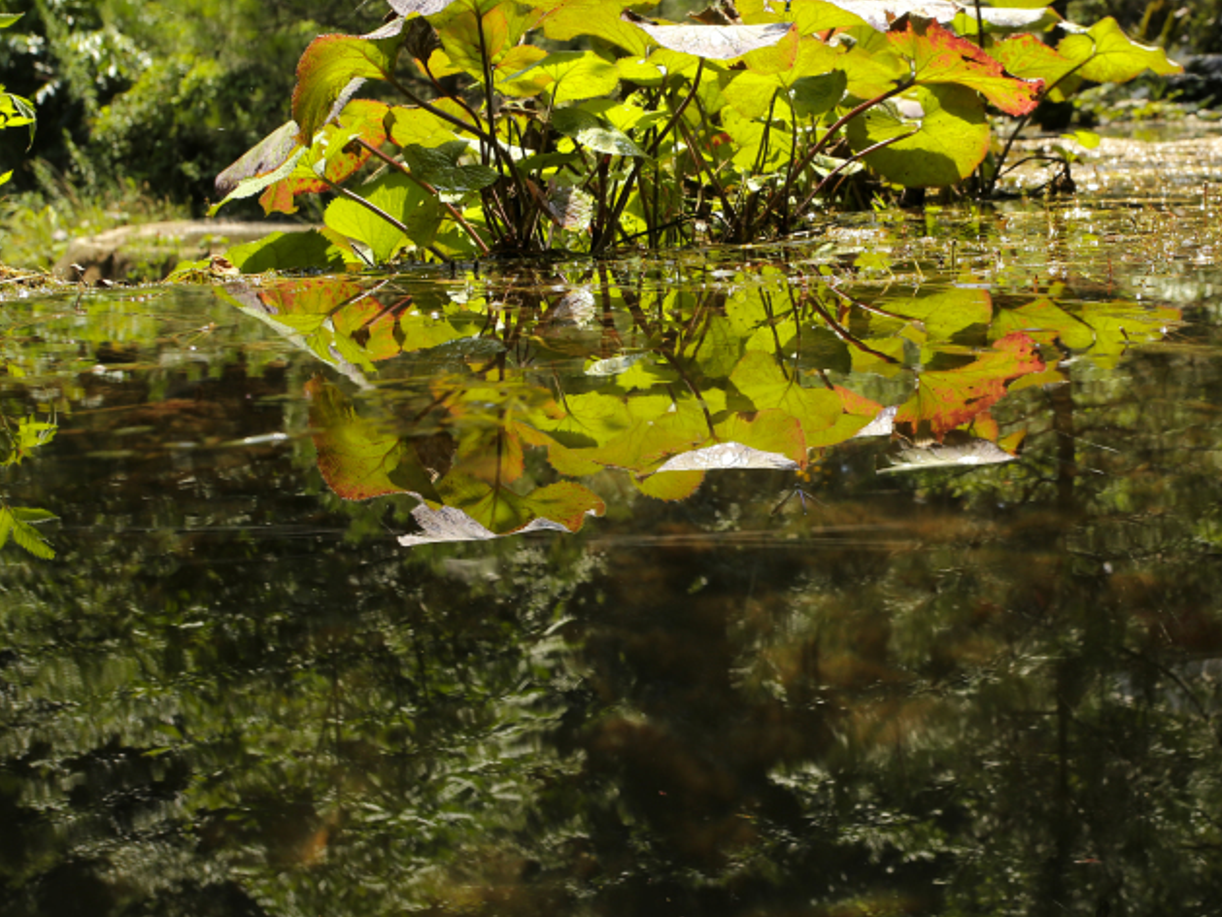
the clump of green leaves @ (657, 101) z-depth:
1.52 m.
